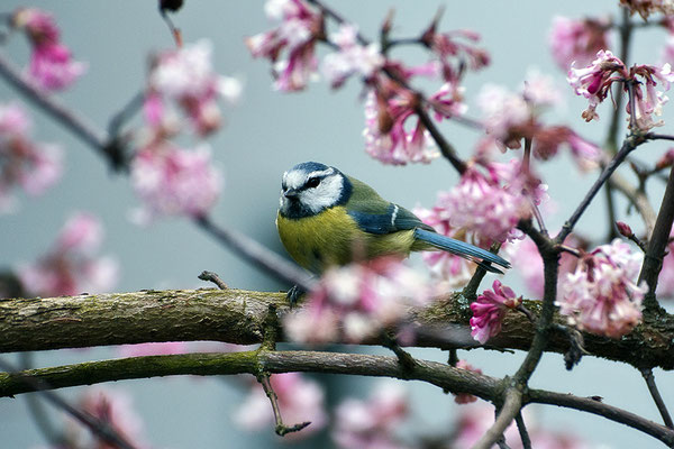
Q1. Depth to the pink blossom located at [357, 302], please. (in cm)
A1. 51.8 cm

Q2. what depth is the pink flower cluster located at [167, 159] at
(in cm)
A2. 53.0 cm

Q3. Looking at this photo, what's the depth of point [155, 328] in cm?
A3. 76.9 cm

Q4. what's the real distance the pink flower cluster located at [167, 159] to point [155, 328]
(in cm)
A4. 26.0 cm

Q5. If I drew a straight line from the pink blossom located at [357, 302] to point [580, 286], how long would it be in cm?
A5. 11.1 cm

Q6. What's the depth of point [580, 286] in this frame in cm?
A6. 55.8 cm

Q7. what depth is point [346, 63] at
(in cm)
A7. 49.7 cm

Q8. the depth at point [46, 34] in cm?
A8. 67.4 cm

